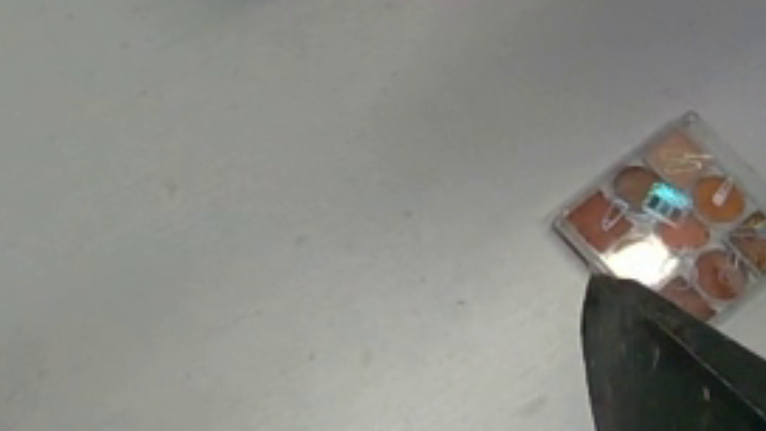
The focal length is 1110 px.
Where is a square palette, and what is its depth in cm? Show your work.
Position in the image: (685, 223)
Edge pixels: (617, 164), (751, 298)
Apparent size = sqrt((751 - 617)**2 + (298 - 164)**2) = 190 px
Actual size ~ 6.7 cm
Distance from the camera = focal length * actual size / apparent size = 1110 * 6.7 / 190 = 39.1 cm
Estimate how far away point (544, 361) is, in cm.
39.0
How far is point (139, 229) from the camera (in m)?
0.411
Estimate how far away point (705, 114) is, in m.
0.429
